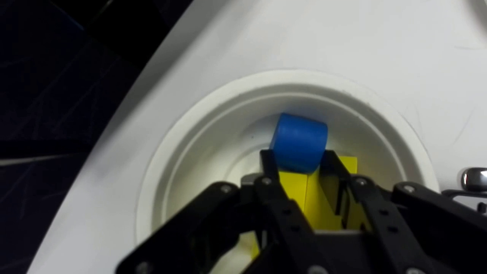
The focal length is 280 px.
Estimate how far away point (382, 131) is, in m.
0.151
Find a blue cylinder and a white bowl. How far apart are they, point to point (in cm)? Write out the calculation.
Blue cylinder: pixel (298, 144), depth: about 16.3 cm
White bowl: pixel (212, 144), depth: about 16.5 cm
Gap across the image: about 5.1 cm
Depth gap = 16.5 - 16.3 = 0.2 cm
Distance = sqrt(gap across the image^2 + depth gap^2) = sqrt(5.1^2 + 0.2^2) = 5.1 cm
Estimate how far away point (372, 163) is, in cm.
16.7
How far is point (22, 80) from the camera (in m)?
0.888
